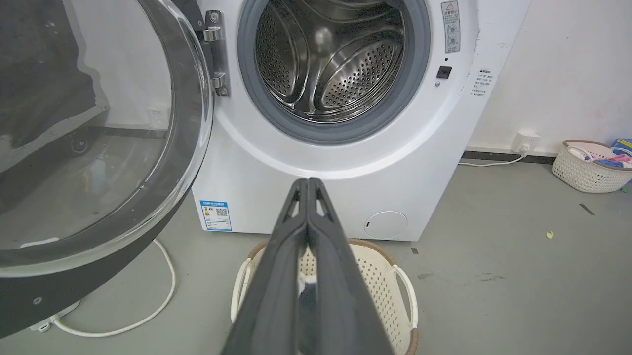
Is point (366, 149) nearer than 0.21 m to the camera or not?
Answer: no
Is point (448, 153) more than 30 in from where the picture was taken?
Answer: no
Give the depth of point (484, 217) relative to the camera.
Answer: 826 mm
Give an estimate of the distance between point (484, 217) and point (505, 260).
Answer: 177 mm
